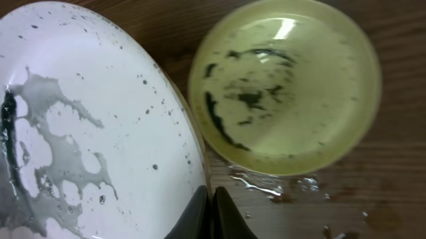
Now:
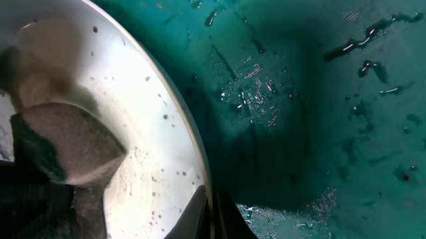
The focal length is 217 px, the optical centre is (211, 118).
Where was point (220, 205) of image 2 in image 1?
on the gripper
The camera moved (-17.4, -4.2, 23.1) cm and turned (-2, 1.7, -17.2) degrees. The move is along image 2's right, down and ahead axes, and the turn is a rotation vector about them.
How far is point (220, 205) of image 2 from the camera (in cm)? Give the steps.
Same point in image 1: it moves with the camera, so can't triangulate
Depth ≈ 7.3 cm
